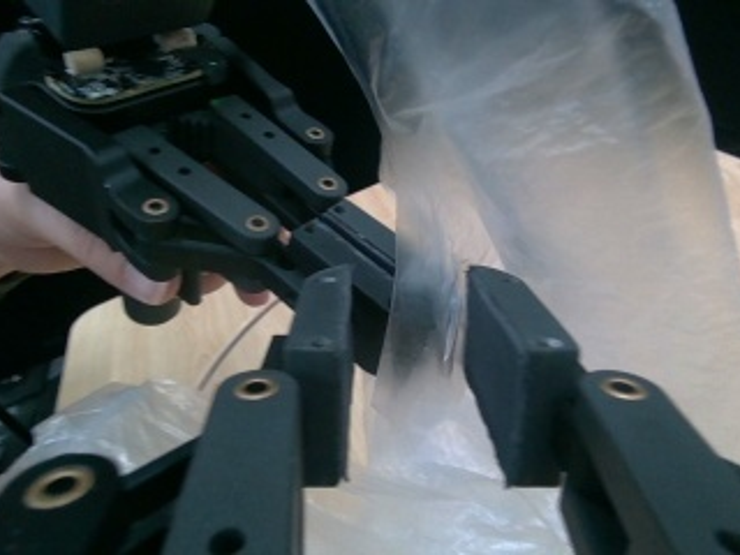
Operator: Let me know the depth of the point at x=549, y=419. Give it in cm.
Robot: About 7.2 centimeters from the camera.
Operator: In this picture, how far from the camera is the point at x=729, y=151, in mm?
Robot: Looks like 1247 millimeters.
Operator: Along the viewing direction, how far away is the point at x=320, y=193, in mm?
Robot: About 139 millimeters.
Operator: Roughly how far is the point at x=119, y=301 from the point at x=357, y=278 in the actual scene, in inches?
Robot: They're about 17.6 inches apart.
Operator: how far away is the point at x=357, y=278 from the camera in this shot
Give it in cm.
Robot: Approximately 12.7 centimeters.
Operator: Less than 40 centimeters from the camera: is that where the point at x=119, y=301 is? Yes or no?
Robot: no
